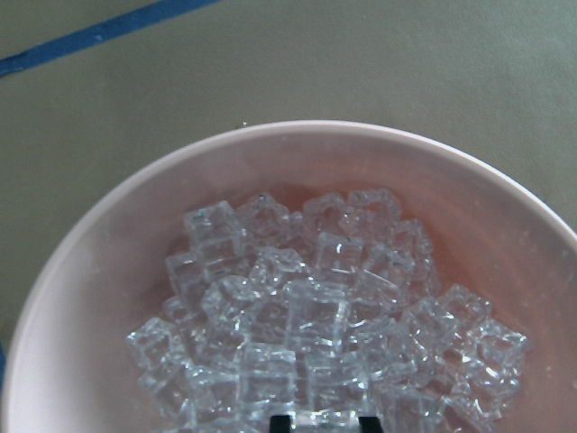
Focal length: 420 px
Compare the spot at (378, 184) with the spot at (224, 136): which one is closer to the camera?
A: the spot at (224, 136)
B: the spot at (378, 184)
A: the spot at (224, 136)
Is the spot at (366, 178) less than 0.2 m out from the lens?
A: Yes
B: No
A: Yes
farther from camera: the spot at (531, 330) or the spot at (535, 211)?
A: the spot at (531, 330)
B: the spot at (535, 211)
A: the spot at (531, 330)
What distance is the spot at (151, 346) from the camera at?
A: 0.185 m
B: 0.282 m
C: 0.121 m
A: 0.185 m
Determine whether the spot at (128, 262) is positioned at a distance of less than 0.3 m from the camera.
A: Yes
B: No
A: Yes
